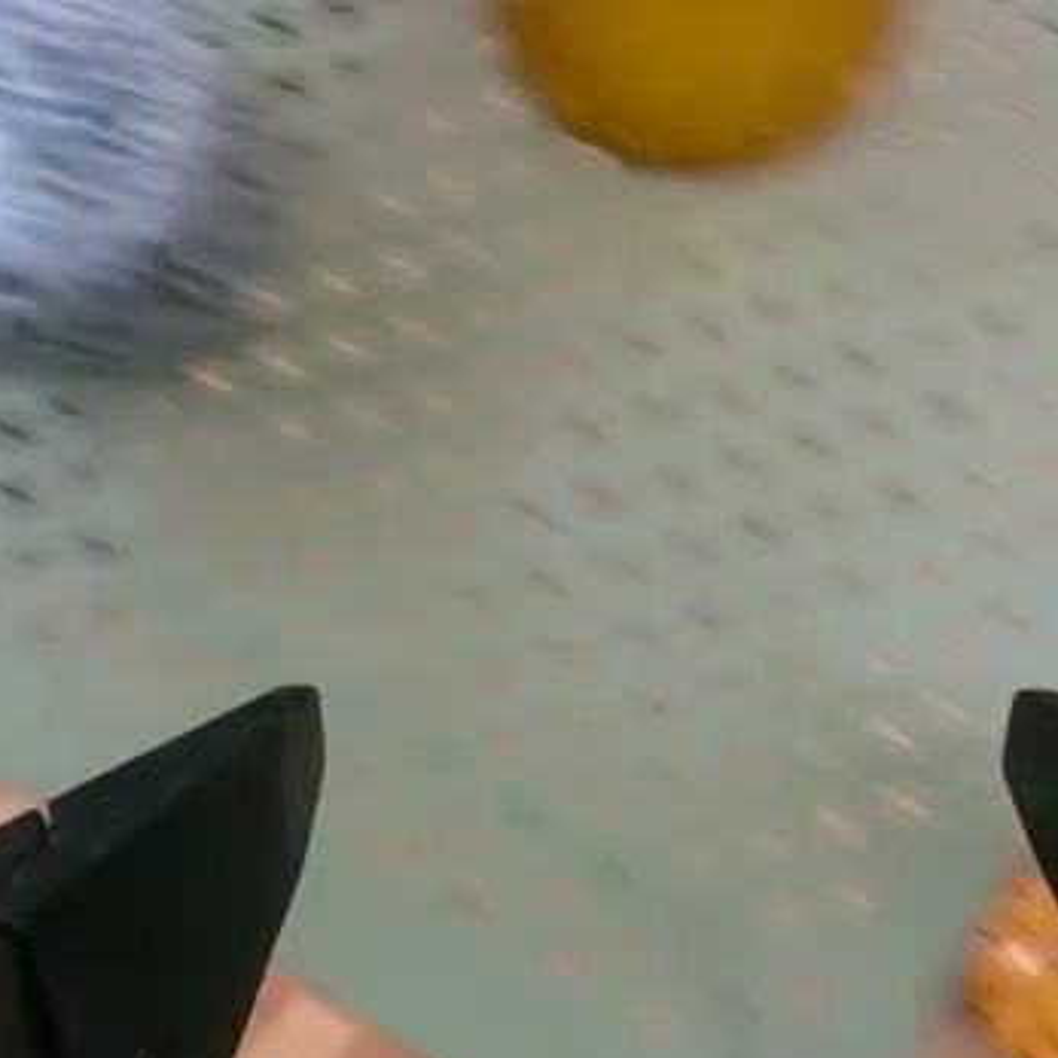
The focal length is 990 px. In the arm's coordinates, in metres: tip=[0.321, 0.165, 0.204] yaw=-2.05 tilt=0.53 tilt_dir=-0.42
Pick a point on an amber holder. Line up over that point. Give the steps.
Amber holder: pixel (690, 68)
Spot straight below the gripper: (659, 733)
Offset right in the picture: about 0.006 m
Offset up in the picture: about 0.098 m
Picture right, in the arm's axes = (cos(yaw), sin(yaw)) = (cos(-2.05), sin(-2.05)) = (-0.461, -0.887)
Picture up, in the arm's axes = (-sin(yaw), cos(yaw)) = (0.887, -0.461)
Move = offset right * picture right + offset up * picture up = 0.006 * (-0.461, -0.887) + 0.098 * (0.887, -0.461) = (0.084, -0.051) m
Goal = tip + move = (0.321, 0.165) + (0.084, -0.051) = (0.405, 0.114) m
Distance to move = sqrt(0.084^2 + (-0.051)^2) = 0.098 m
Lined up to begin with (within 0.02 m)? 0.098 >= 0.02, so no
